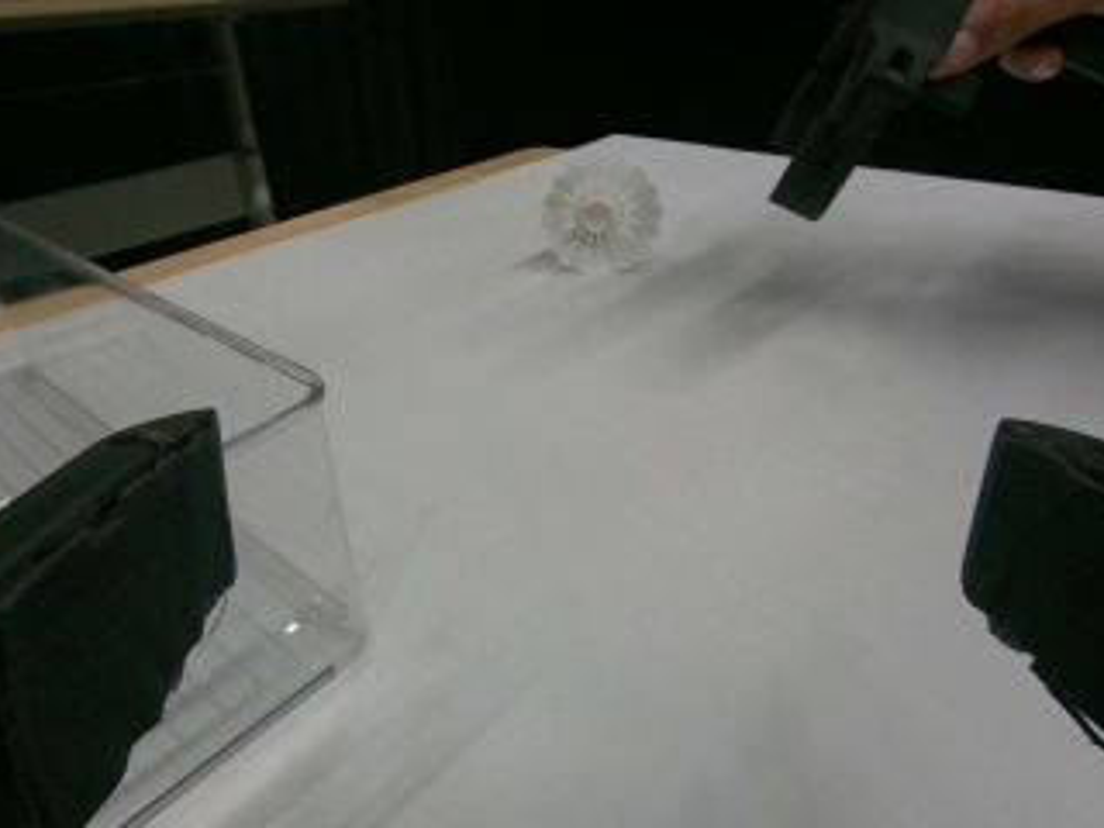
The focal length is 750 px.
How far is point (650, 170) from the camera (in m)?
0.602
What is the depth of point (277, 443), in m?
0.152
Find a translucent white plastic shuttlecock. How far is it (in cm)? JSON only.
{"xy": [602, 205], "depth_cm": 41.7}
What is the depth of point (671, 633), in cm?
20.1
